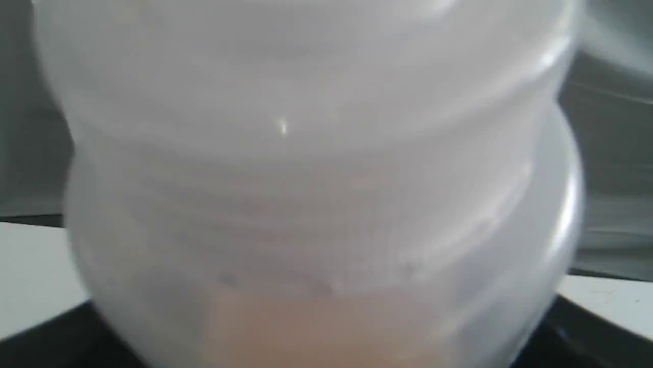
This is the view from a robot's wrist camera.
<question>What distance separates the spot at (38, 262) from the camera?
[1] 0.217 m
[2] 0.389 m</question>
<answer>2</answer>
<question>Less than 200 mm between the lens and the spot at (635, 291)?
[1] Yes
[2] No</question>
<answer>2</answer>
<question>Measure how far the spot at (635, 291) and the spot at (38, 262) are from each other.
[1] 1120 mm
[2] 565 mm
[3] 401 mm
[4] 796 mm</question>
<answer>2</answer>
